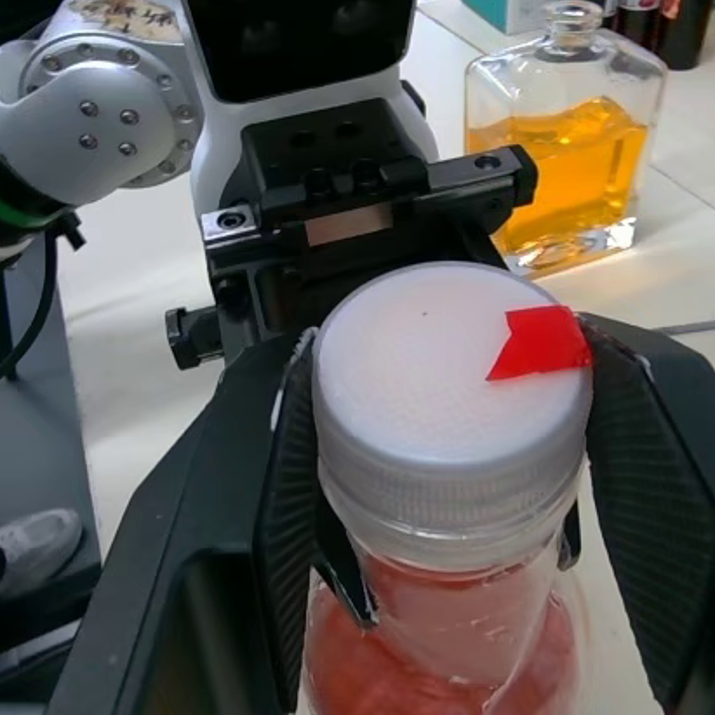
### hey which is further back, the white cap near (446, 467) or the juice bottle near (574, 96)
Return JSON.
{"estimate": "juice bottle"}

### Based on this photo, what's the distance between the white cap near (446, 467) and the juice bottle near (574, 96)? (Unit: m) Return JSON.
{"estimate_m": 0.299}

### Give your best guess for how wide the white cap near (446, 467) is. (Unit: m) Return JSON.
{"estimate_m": 0.034}

